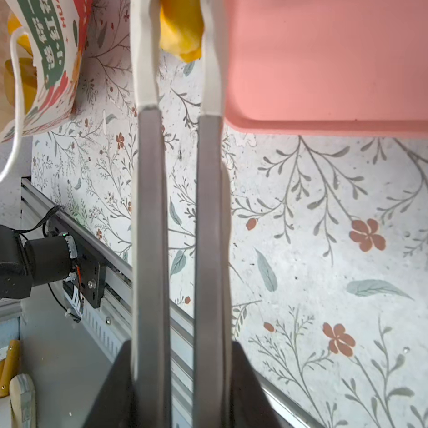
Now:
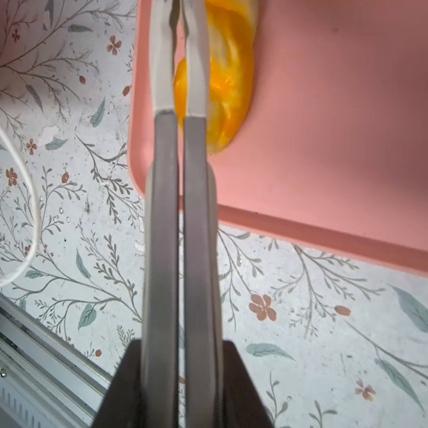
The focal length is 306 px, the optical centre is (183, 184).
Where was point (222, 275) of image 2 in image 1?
[314, 204]
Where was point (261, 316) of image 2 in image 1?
[365, 246]
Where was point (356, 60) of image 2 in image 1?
out of view
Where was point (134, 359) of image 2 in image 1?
on the gripper
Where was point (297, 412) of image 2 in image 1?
[418, 369]
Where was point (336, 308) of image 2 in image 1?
out of view
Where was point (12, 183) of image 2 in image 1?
[120, 146]
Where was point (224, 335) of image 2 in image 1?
[319, 273]
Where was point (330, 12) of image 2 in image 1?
out of view
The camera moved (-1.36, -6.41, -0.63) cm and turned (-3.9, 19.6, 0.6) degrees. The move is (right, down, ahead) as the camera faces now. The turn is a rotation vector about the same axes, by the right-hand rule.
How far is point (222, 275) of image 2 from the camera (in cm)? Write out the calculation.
Match in image 1: (314, 204)
Lens distortion: small, but non-square pixels can throw off triangulation
Depth by eye ≈ 21.8 cm
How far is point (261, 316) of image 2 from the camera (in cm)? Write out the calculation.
Match in image 1: (365, 246)
Lens distortion: small, but non-square pixels can throw off triangulation
Depth by eye ≈ 20.6 cm
